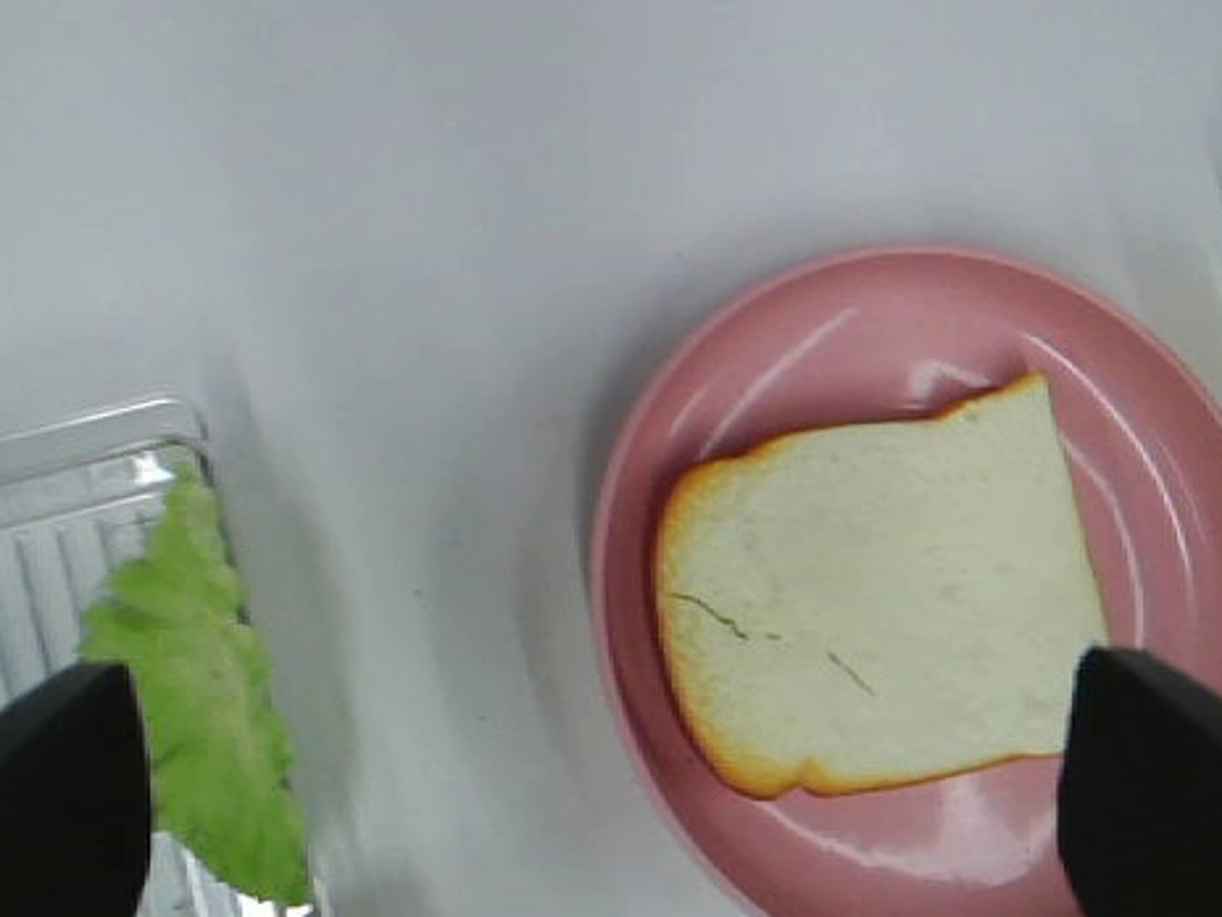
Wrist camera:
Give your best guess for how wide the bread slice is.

approximately 12.8 cm

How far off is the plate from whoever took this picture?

approximately 38.0 cm

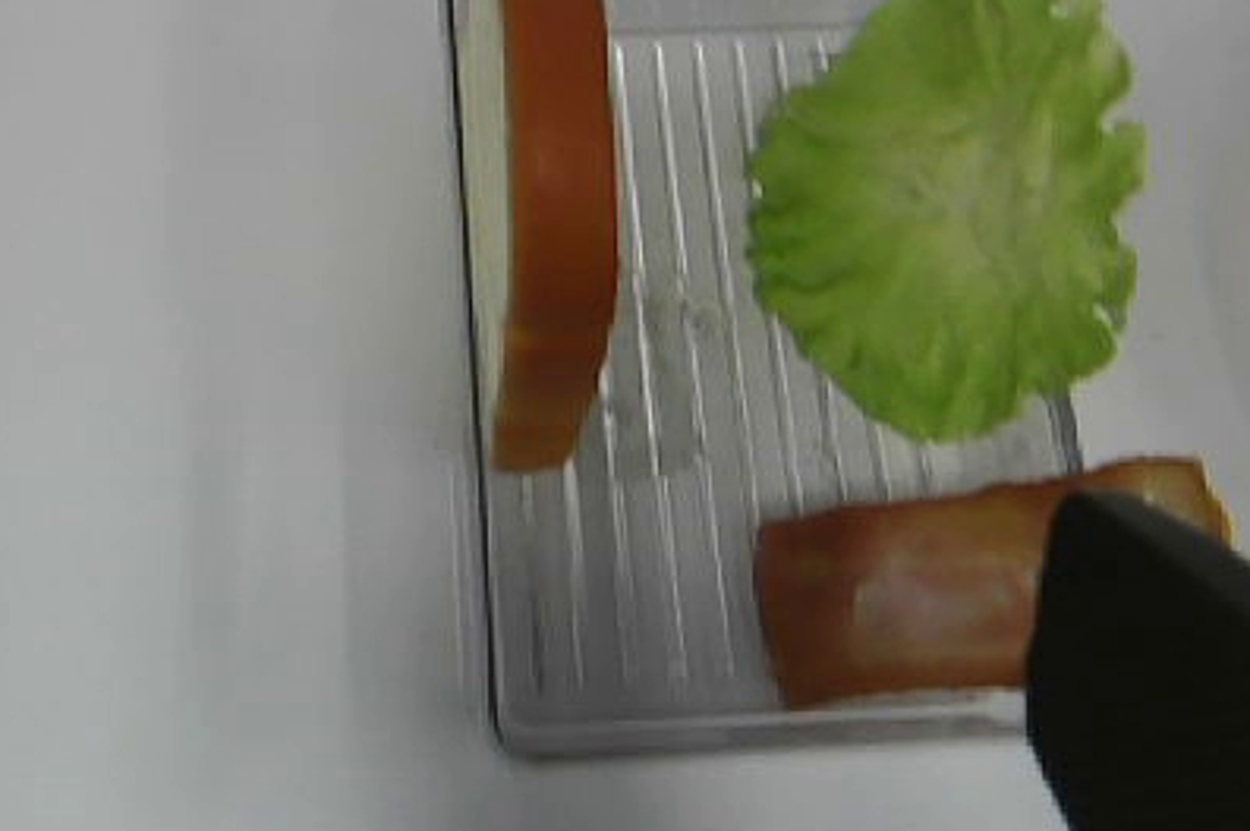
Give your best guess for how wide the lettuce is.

approximately 10.6 cm

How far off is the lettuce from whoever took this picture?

approximately 37.5 cm

